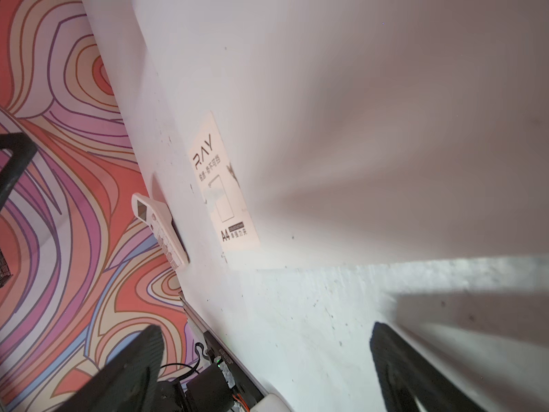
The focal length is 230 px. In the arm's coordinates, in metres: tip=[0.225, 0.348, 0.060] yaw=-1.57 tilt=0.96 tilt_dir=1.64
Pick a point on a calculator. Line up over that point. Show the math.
Calculator: pixel (160, 228)
Spot straight below the gripper: (337, 282)
Gap right in the picture ~ -0.319 m
Gap up in the picture ~ -0.137 m (measured in the arm's xy plane; from this camera angle, the point appears above the landing spot)
Picture right, in the arm's axes = (cos(yaw), sin(yaw)) = (cos(-1.57), sin(-1.57)) = (0.001, -1.000)
Picture up, in the arm's axes = (-sin(yaw), cos(yaw)) = (1.000, 0.001)
Move = gap right * picture right + gap up * picture up = -0.319 * (0.001, -1.000) + (-0.137) * (1.000, 0.001) = (-0.137, 0.319) m
Target = tip + move = (0.225, 0.348) + (-0.137, 0.319) = (0.088, 0.667) m
Distance to move = sqrt((-0.137)**2 + 0.319**2) = 0.347 m
Lined up already (within 0.02 m)? 0.347 >= 0.02, so no
